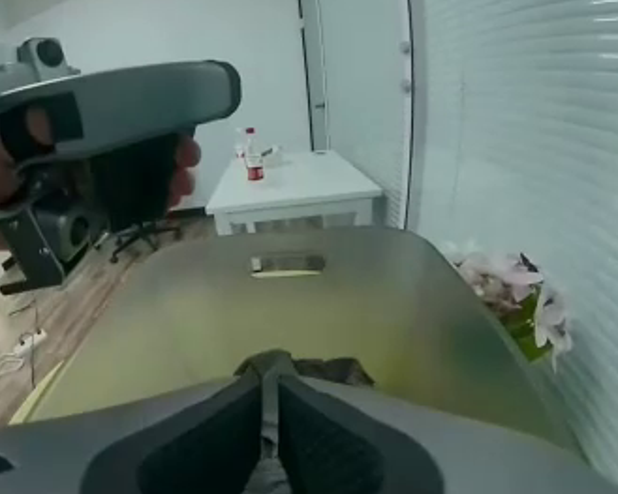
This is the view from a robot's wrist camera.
> How much larger is the depth of point column 248, row 77 than that of point column 168, row 158?
A. 813.6 cm
B. 110.4 cm
C. 214.9 cm
D. 418.1 cm
C
> How far from point column 309, row 55 is point column 519, row 230?
A. 149.6 cm
B. 221.6 cm
C. 328.4 cm
B
> Looking at this photo, is point column 130, row 21 or point column 423, row 51 farther from where the picture was taken?
A. point column 130, row 21
B. point column 423, row 51
A
> Point column 519, row 230 — depth?
A. 29.8 cm
B. 43.0 cm
B
